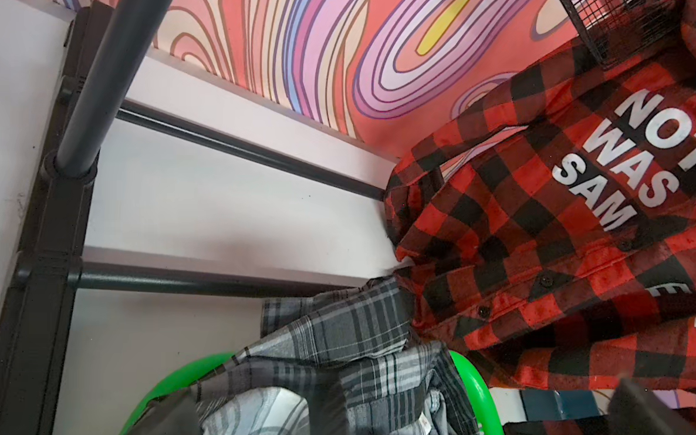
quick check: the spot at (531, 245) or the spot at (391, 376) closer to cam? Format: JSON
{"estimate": "spot at (391, 376)"}
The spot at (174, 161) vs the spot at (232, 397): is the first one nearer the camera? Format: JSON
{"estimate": false}
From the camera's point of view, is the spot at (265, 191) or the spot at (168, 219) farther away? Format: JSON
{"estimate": "spot at (265, 191)"}
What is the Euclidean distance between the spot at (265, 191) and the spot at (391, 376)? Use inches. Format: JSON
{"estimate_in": 10.6}
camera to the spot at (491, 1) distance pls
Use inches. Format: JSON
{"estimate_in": 21.0}
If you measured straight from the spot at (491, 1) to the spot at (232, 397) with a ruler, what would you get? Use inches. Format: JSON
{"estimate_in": 22.1}
